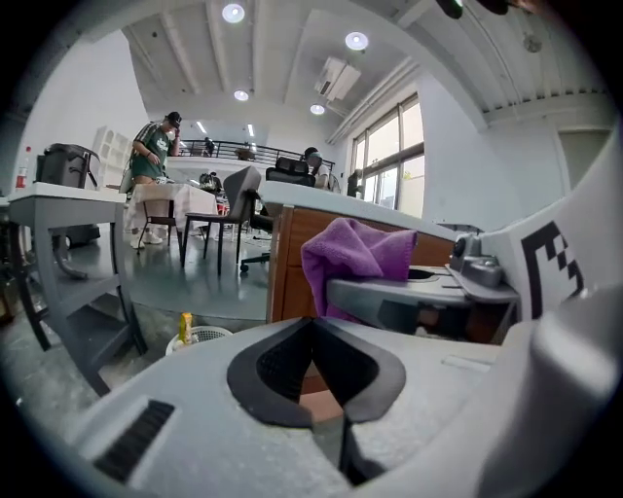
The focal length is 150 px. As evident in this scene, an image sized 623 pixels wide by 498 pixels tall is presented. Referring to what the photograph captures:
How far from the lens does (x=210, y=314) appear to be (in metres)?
0.531

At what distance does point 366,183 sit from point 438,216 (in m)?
2.915

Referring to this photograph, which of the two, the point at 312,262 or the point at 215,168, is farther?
the point at 215,168

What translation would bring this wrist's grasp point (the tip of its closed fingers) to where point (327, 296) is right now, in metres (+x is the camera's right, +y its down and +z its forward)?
(0.005, -0.011, 0.014)

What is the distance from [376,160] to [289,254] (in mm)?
5112

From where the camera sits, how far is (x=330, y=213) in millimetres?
188

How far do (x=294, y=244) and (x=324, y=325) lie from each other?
11.0 cm

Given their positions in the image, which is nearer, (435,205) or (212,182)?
(435,205)

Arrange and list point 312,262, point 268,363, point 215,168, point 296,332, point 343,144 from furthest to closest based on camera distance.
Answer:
1. point 343,144
2. point 215,168
3. point 312,262
4. point 296,332
5. point 268,363

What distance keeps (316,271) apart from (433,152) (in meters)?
3.499

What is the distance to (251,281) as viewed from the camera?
95.4cm

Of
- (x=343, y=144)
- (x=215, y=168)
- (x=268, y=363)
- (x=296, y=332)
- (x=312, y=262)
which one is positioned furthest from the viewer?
(x=343, y=144)

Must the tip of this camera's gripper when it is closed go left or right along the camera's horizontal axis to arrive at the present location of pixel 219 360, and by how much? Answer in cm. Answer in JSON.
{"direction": "left", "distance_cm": 5.0}

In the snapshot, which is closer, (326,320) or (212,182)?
(326,320)

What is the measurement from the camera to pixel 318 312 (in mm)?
134

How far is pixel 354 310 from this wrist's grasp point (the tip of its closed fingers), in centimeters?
2.6

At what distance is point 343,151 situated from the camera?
17.388ft

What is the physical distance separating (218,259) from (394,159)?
434.5 centimetres

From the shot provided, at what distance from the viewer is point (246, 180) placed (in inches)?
36.65

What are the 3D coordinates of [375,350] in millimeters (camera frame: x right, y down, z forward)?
(30, 49, 59)

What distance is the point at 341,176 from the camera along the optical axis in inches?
212.12

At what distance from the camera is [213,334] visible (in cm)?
50.3

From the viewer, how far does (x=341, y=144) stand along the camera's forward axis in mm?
5402

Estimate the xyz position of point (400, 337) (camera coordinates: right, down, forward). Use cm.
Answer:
(4.9, 5.0, 6.6)

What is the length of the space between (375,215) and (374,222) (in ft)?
0.034

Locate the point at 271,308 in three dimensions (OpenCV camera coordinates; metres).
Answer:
(-0.058, 0.088, 0.197)

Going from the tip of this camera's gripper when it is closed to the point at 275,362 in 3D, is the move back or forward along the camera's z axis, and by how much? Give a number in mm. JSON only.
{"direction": "back", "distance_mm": 43}
